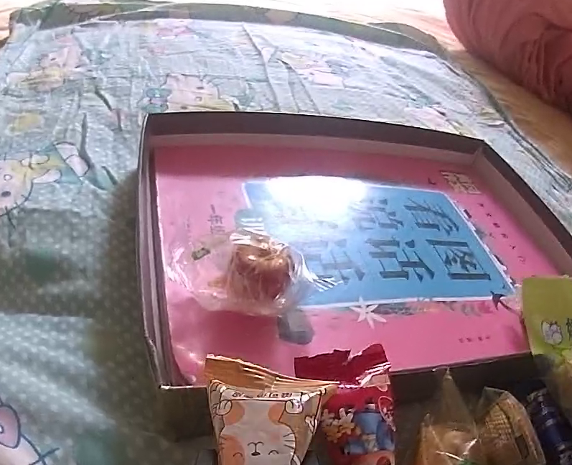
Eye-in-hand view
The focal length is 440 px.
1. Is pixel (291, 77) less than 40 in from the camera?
yes
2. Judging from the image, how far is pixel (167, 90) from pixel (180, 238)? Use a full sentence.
Pixel (180, 238) lies at a distance from pixel (167, 90) of about 8.5 in.
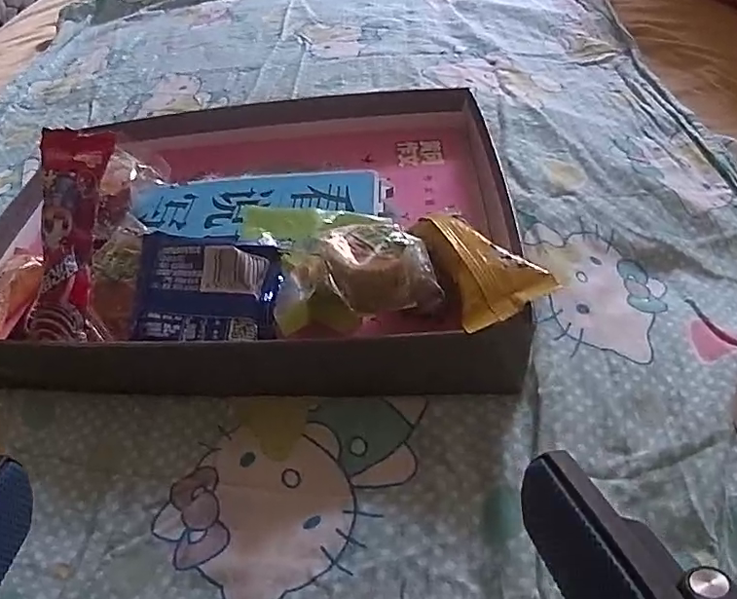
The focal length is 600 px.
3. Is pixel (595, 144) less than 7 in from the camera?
no
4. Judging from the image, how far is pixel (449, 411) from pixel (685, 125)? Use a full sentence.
Pixel (685, 125) lies at a distance from pixel (449, 411) of about 12.3 in.
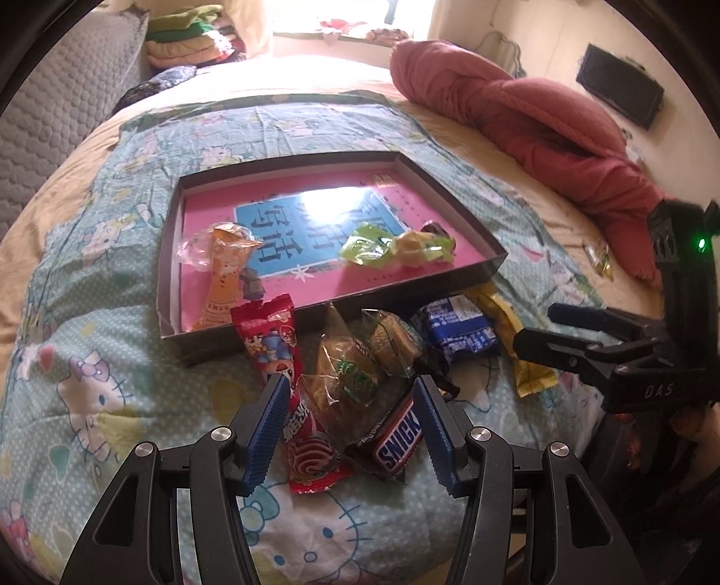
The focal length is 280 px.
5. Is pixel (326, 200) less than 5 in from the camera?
no
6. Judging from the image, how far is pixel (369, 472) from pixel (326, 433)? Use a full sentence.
Pixel (326, 433) lies at a distance from pixel (369, 472) of about 1.3 in.
